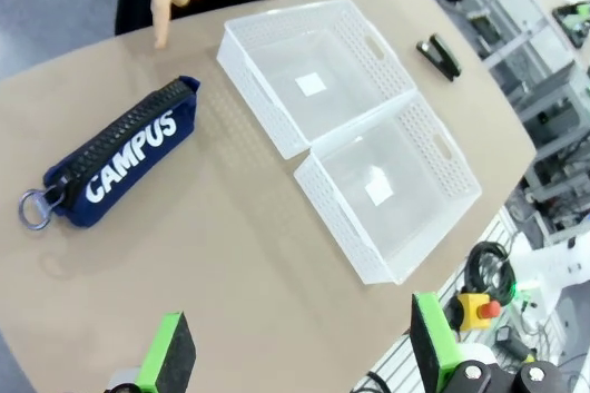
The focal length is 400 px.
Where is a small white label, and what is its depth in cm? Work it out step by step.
Location: (379, 189)
Opposite edges: (370, 174), (385, 198)
Span in the image = √((385 − 370)² + (198 − 174)²) = 28 px
True span ≈ 4.5 cm
Distance = focal length × true span / span in the image = 400 × 4.5 / 28 = 64.3 cm
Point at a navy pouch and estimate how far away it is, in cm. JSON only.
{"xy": [131, 156], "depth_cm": 45.9}
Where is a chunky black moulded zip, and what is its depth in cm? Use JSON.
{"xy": [95, 154], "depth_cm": 37.1}
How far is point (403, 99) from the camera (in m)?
0.638
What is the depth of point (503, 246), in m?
0.944
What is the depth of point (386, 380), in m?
0.678
